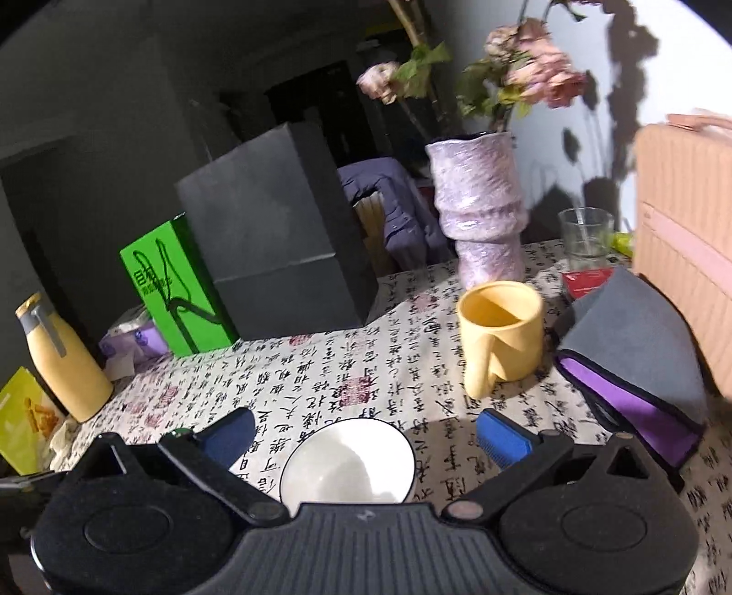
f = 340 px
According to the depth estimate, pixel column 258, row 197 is 458 millimetres from the camera.
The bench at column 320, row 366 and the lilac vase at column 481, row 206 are 322 millimetres apart.
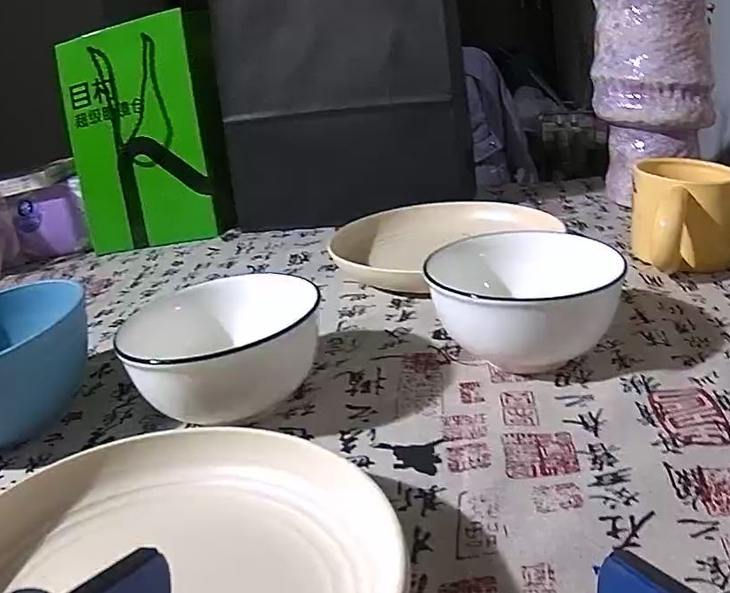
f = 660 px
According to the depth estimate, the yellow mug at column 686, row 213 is 471 millimetres from the camera.
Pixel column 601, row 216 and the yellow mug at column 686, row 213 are 188 millimetres apart.
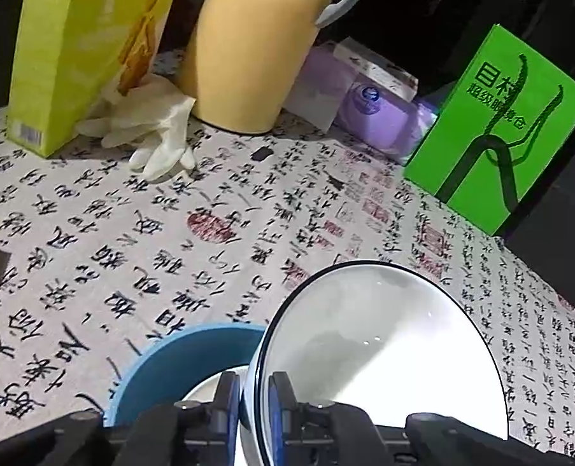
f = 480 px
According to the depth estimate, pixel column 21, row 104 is 359 millimetres from the camera.
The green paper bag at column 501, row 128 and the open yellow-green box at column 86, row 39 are 550 millimetres apart.
